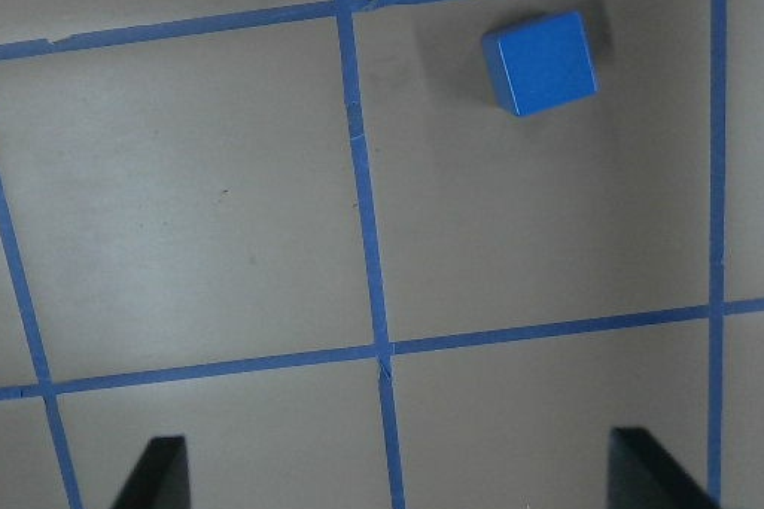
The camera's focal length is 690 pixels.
* **wrist-cam TCP alignment to the blue block:** 10.1 centimeters right, 11.5 centimeters up
* **the blue block approach depth from the fingertips:** 24.9 centimeters
